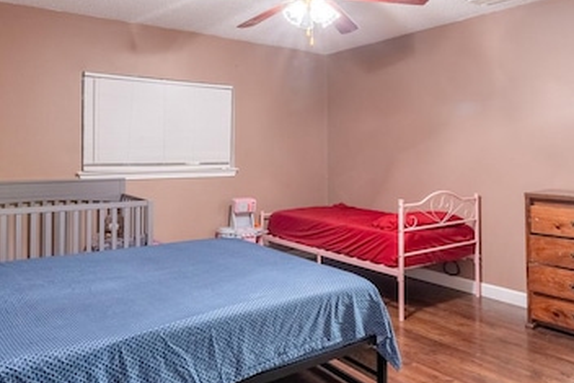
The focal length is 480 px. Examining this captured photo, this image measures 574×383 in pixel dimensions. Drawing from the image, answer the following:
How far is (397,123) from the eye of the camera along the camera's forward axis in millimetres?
4700

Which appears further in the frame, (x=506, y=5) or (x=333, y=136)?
(x=333, y=136)

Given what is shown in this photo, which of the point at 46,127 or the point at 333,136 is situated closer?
the point at 46,127

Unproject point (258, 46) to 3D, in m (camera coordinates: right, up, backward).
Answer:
(-0.29, 1.53, -4.92)

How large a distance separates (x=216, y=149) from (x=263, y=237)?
39.2 inches

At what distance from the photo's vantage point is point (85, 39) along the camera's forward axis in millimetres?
3988

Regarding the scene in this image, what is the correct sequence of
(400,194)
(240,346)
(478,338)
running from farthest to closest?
(400,194)
(478,338)
(240,346)

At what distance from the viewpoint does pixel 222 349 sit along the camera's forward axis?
192 centimetres

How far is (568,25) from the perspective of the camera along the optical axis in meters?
3.35

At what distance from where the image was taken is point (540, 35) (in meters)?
3.51

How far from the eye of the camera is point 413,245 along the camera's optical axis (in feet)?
12.0

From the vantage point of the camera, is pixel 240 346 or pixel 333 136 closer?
pixel 240 346

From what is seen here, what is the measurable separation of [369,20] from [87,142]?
2.63 m

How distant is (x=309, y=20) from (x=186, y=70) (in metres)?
2.11

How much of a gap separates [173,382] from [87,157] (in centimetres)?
279

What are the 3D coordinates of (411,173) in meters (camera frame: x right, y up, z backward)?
(1.21, 0.19, -4.62)

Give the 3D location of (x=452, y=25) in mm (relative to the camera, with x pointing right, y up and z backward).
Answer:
(1471, 1482, -4100)

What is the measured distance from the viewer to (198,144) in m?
4.62

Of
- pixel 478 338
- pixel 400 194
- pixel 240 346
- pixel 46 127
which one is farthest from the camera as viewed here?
pixel 400 194

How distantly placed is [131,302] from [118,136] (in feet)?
8.00

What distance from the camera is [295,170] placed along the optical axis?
531 cm

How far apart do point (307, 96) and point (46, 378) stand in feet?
13.8

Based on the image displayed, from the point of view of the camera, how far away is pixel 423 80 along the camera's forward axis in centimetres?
440
